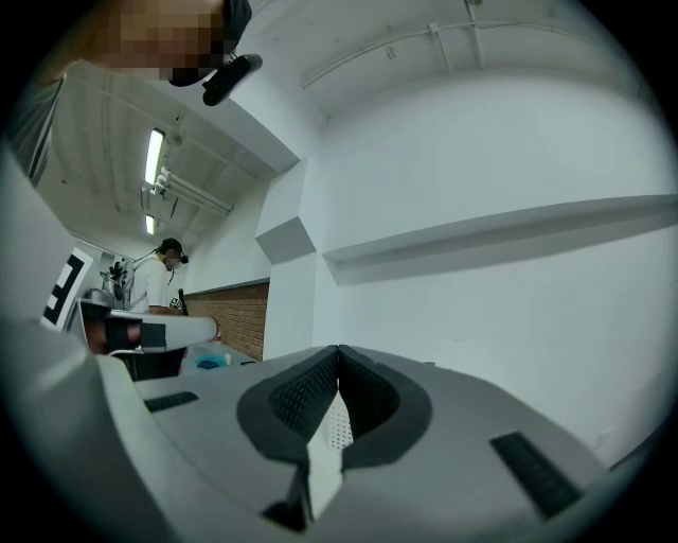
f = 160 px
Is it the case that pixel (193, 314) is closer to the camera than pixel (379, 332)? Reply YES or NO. NO
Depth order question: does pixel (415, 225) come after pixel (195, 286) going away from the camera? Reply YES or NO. NO
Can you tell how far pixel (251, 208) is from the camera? 1727 mm
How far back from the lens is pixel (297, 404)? 65 mm
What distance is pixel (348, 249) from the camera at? 775 mm
